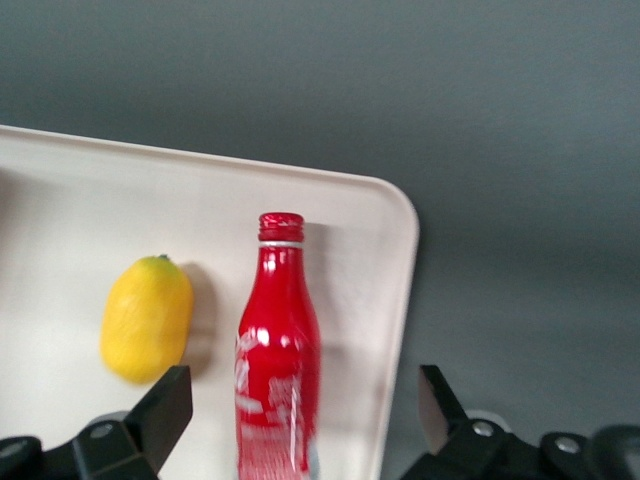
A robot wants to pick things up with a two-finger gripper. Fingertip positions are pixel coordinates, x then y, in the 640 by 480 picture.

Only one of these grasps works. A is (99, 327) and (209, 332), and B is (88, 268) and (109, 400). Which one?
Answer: A

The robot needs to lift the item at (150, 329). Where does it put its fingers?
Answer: [[126, 259], [186, 376]]

